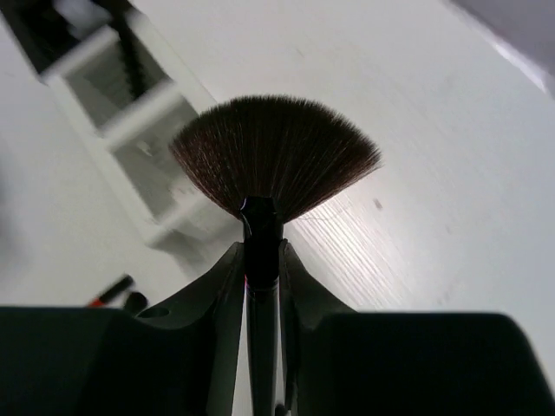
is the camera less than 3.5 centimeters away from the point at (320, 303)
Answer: No.
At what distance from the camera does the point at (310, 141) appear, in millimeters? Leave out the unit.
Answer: 128
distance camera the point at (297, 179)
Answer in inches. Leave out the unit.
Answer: 5.1
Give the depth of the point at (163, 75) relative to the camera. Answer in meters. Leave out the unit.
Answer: 0.297
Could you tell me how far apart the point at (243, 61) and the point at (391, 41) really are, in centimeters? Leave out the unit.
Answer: 18.3
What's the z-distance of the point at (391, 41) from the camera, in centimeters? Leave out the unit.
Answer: 40.5
